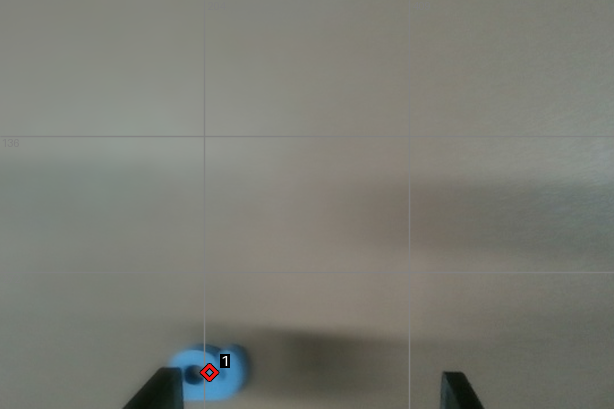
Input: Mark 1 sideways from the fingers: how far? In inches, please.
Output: 1.9 in left
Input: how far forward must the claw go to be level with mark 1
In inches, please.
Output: 1.3 in
